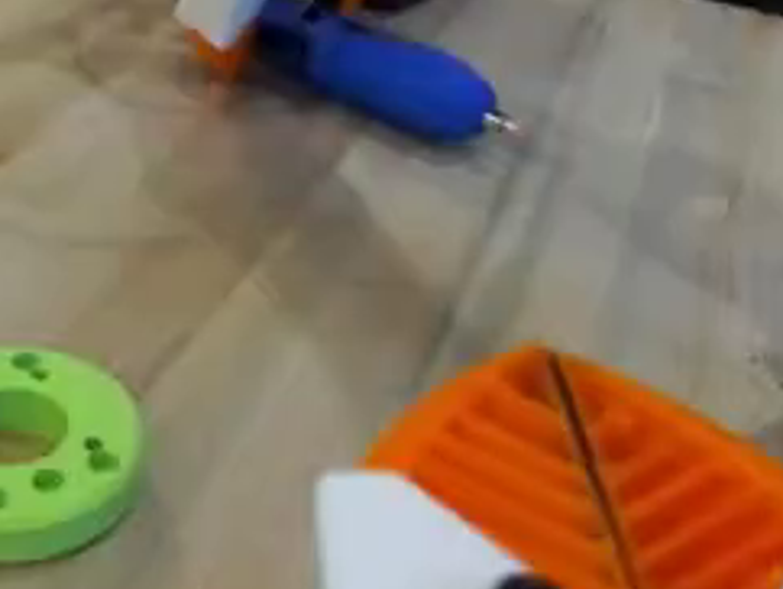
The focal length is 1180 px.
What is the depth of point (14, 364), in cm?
41.5
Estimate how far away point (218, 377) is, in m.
0.454
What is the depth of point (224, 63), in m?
0.655
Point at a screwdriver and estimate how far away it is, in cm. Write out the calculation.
Position in the image: (393, 76)
Opposite edges: (368, 111), (404, 39)
Size in pixels = √((404 − 368)² + (111 − 39)²) = 80 px
True size ≈ 4.2 cm
Depth = focal length × true size / size in pixels = 1180 × 4.2 / 80 = 62.0 cm
